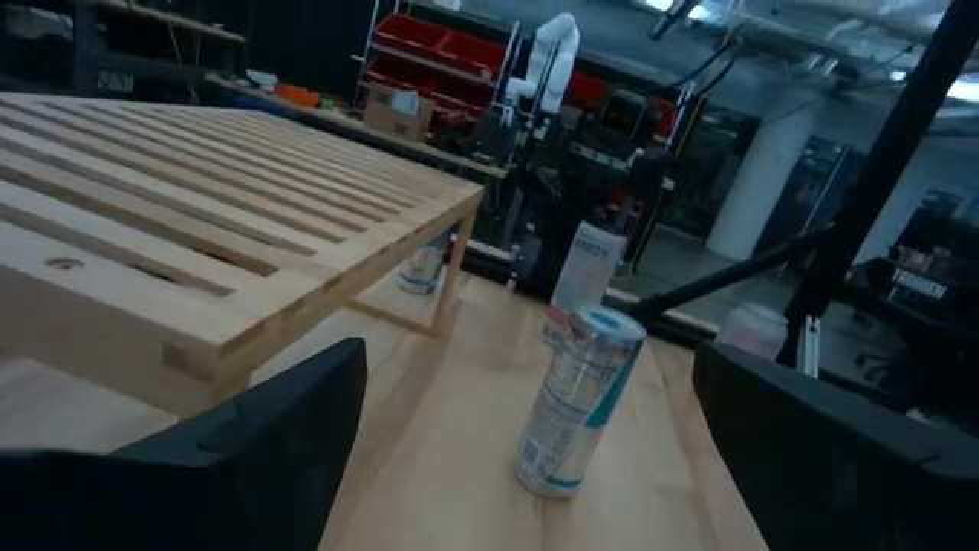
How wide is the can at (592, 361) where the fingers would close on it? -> Best guess: 4.9 cm.
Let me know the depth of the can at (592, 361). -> It's roughly 32.0 cm from the lens.
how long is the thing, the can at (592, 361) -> It comes to about 14.2 cm.
